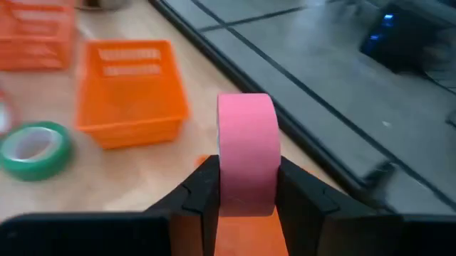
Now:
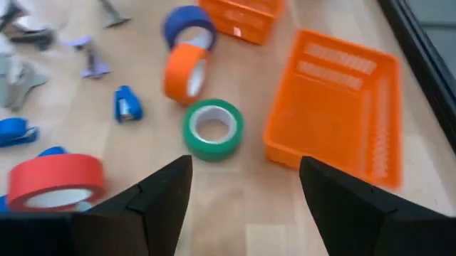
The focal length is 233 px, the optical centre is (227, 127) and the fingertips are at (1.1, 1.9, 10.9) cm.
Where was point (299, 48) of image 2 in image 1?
[93, 58]
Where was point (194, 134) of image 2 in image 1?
[17, 160]
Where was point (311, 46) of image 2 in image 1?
[104, 53]
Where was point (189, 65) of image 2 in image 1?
out of view
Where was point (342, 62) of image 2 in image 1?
[135, 57]
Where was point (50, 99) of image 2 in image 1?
out of view
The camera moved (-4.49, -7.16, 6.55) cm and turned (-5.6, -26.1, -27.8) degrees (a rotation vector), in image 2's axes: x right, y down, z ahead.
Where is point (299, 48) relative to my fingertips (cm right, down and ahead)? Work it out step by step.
Same point in image 1: (93, 58)
Lens distortion: small
With the camera's turn undone = (93, 58) rotated by (5.6, 26.1, 27.8) degrees = (253, 14)
Shift in x = 253 - 299 = -46 px
Pixels from centre = 253 - 227 = 26 px
Depth = (focal length * move right - pixels from centre * move ahead) / shift = (233 * (-4.49) - 26 * 6.55) / (-46) = (-1046.17 - 170.3) / (-46) = -1216.47 / (-46) = 26.4 cm
Right of the camera = (x - centre x) * depth / focal length = (299 - 227) * 26.4 / 233 = 8.2 cm
Down from the camera = (y - centre y) * depth / focal length = (48 - 127) * 26.4 / 233 = -9.0 cm
Offset = (right, down, depth) - fingertips = (8.2, -9.0, 26.4) - (1.1, 1.9, 10.9) = (7.1, -10.9, 15.5) cm
Is that point where the fingertips would close? no
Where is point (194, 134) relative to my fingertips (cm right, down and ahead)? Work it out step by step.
Same point in image 1: (17, 160)
Lens distortion: small
With the camera's turn undone = (17, 160) rotated by (5.6, 26.1, 27.8) degrees = (168, 76)
Shift in y = 76 - 134 = -58 px
Pixels from centre = 76 - 127 = -51 px
Depth = (focal length * move down - pixels from centre * move ahead) / shift = (233 * (-7.16) - (-51) * 6.55) / (-58) = (-1668.28 - (-334.05)) / (-58) = -1334.23 / (-58) = 23.0 cm
Right of the camera = (x - centre x) * depth / focal length = (194 - 227) * 23.0 / 233 = -3.3 cm
Down from the camera = (y - centre y) * depth / focal length = (134 - 127) * 23.0 / 233 = 0.7 cm
Offset = (right, down, depth) - fingertips = (-3.3, 0.7, 23.0) - (1.1, 1.9, 10.9) = (-4.4, -1.2, 12.1) cm
Is that point where the fingertips would close? no
